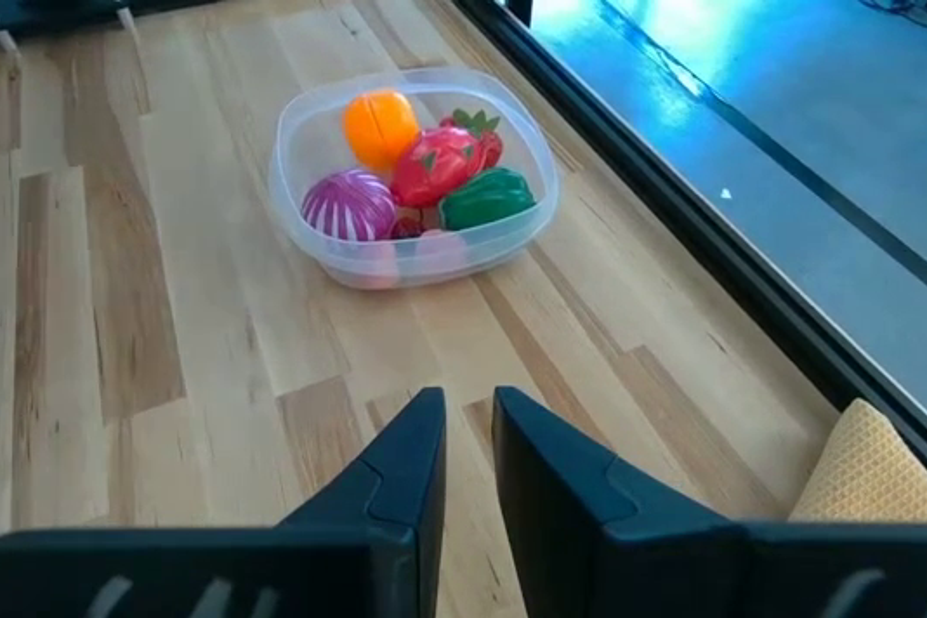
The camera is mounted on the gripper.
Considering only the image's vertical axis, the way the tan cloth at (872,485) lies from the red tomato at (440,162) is down.
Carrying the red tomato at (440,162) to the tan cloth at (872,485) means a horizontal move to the right in the frame.
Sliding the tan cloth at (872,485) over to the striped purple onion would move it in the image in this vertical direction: up.
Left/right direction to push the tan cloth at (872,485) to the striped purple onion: left.
